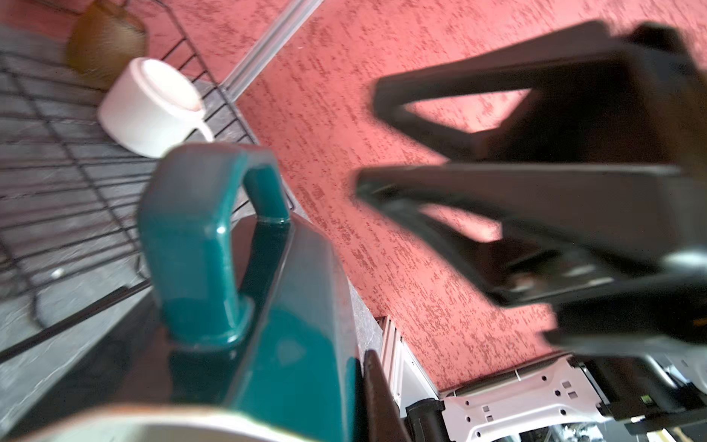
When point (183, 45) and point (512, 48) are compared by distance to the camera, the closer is point (512, 48).
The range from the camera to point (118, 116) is 29.4 cm.
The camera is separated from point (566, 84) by 8.7 cm.
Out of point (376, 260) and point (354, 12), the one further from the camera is point (376, 260).
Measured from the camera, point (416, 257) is 68.3 cm away.
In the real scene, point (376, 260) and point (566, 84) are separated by 64.3 cm, point to point.
